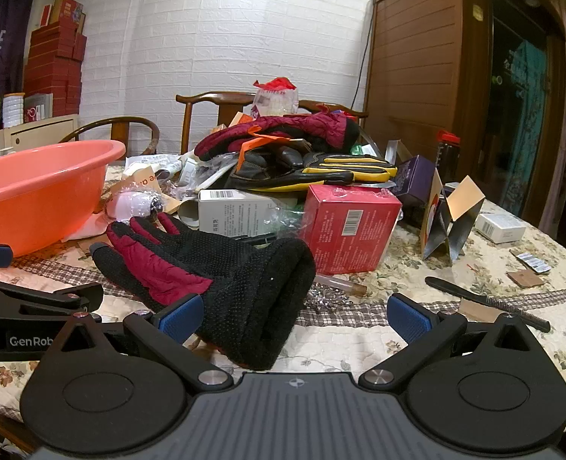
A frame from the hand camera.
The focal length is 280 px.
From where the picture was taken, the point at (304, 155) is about 35.8 centimeters away.
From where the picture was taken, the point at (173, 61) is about 131.8 centimeters away.
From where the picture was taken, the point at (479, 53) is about 71.3 centimeters away.
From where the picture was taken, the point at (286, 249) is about 21.8 centimeters away.
